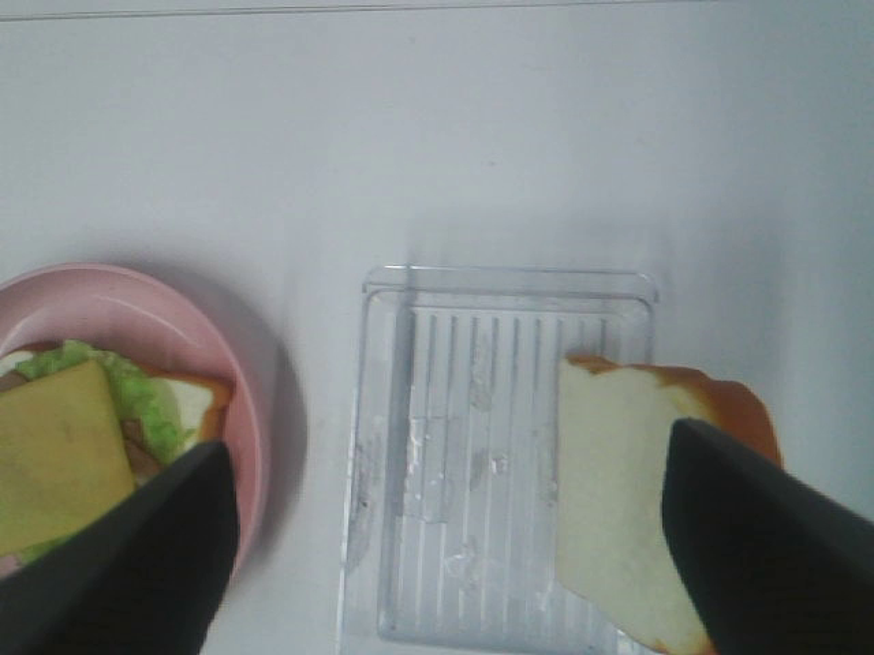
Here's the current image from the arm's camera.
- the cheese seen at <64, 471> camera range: 0.343 m
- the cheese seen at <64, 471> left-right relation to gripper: left
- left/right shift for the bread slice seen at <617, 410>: right by 0.075 m
